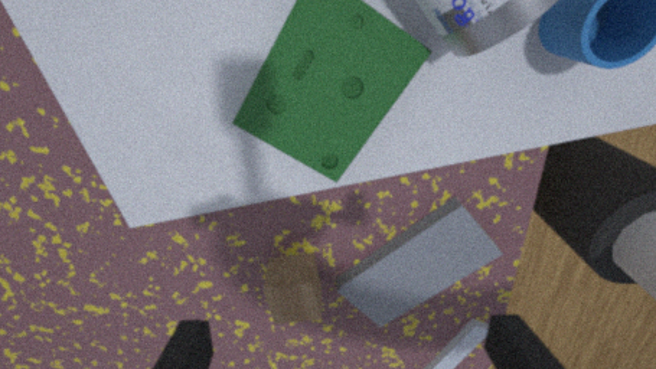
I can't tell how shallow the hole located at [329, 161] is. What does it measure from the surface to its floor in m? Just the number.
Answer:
0.005
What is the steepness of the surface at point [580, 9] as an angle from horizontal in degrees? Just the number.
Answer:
90
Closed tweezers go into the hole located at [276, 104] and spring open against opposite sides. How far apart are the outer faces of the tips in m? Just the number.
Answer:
0.013
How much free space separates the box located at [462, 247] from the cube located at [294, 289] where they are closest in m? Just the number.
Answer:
0.014
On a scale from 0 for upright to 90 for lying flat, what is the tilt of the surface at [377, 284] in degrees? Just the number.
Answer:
90
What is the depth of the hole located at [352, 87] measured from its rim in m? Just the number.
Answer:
0.005
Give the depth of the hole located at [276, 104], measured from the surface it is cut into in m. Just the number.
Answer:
0.004
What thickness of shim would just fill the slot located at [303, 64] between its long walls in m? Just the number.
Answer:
0.007
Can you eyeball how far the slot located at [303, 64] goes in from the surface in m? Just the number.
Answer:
0.004
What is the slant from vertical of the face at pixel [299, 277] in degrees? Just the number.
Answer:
1
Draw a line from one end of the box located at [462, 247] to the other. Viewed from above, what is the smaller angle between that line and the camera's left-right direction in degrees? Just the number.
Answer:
42
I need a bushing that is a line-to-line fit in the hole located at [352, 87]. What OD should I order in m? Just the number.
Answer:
0.014
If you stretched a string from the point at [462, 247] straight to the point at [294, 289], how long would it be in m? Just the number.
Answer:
0.134
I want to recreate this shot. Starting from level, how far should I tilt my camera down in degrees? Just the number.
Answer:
63
